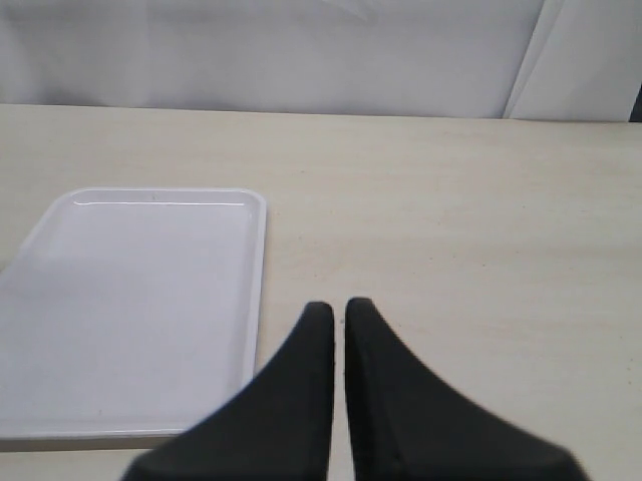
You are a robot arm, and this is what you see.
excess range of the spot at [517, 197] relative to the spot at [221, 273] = 11.1 centimetres
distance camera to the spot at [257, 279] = 39.6 centimetres
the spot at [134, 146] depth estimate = 60.7 centimetres
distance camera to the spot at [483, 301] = 39.8 centimetres
